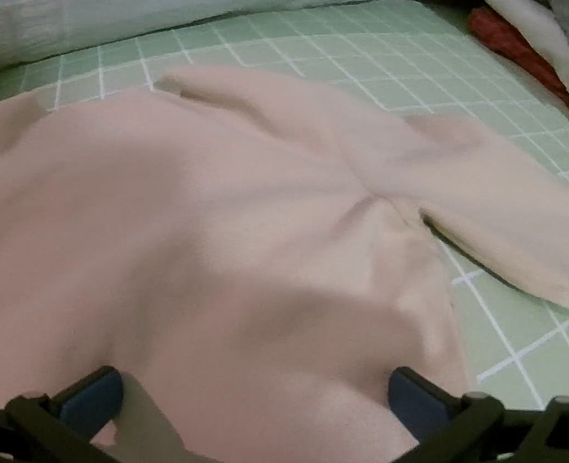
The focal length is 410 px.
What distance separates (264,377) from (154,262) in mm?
67

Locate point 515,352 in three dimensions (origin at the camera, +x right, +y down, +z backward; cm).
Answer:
(10.4, 5.1, -15.7)

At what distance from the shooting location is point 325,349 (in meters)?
0.150

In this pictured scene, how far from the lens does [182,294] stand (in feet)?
0.524

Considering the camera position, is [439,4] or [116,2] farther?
[439,4]

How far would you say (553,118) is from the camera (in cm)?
31.0

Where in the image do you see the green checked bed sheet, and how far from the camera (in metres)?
(554, 363), 0.153 metres

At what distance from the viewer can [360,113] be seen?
0.859 feet

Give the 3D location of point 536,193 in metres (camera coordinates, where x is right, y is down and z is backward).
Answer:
(0.161, -0.028, -0.226)

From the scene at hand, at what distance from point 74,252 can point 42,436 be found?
0.398ft

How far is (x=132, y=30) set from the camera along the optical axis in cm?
33.2

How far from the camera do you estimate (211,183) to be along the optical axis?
201 millimetres

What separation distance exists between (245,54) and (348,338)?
25.9cm

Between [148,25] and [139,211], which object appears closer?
[139,211]

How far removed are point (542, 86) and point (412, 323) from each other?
0.358 m

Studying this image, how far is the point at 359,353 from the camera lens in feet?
0.492

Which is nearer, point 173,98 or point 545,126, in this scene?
point 173,98

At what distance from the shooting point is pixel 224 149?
8.68 inches
